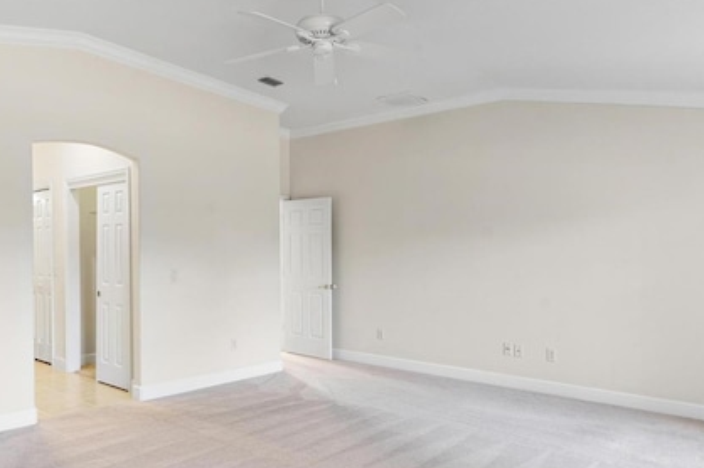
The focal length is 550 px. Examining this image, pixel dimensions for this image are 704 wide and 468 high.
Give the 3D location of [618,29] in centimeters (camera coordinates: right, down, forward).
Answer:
(174, -133, 383)

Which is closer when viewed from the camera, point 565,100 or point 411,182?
point 565,100

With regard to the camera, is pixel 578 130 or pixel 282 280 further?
pixel 282 280

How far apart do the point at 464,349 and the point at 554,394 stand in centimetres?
102

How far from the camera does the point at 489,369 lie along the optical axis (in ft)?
19.3

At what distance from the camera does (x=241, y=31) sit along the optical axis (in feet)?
14.0

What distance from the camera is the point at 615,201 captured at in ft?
17.2

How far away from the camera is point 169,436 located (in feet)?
13.0

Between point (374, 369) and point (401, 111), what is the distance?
302 cm

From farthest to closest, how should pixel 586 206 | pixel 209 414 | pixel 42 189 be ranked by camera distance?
1. pixel 42 189
2. pixel 586 206
3. pixel 209 414

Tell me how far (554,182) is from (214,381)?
393 cm

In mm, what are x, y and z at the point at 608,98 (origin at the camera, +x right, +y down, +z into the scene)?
(2311, -1215, 5257)

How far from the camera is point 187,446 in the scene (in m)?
3.78

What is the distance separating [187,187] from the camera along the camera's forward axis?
17.8 ft

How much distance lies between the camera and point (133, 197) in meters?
5.13

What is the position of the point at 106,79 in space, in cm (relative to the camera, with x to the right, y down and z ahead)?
(-212, -133, 476)

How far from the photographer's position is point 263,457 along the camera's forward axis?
143 inches

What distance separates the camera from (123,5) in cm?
385

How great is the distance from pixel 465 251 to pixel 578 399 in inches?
72.1

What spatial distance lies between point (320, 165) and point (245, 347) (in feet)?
8.85

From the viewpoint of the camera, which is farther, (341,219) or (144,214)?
(341,219)

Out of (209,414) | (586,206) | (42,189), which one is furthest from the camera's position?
(42,189)

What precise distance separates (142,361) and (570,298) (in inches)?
161
